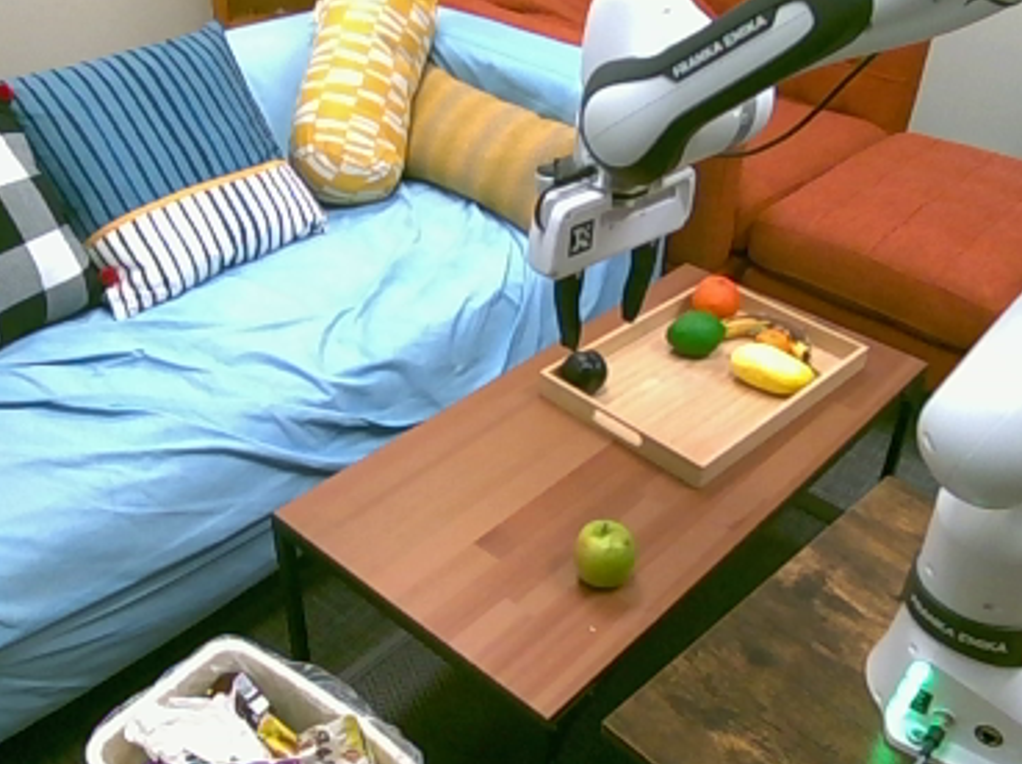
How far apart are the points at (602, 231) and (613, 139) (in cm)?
18.6
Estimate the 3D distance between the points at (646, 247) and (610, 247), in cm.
6.8
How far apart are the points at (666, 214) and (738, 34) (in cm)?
33.0
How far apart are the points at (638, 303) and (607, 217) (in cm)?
13.5
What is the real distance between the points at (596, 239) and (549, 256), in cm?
6.0
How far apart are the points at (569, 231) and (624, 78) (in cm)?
18.9
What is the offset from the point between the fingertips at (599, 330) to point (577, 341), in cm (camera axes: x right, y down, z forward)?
-2.6, 1.3, -3.8
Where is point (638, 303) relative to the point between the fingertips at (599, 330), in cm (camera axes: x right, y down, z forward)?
4.1, -2.9, 0.5
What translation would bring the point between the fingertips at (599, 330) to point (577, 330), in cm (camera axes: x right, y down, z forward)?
-2.7, 0.2, -4.6
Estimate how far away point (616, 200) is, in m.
1.028
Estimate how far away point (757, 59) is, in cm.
77.6
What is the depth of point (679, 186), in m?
1.093
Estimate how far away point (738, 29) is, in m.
0.777
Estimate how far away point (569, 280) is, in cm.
105.6
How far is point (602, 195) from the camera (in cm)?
101.9
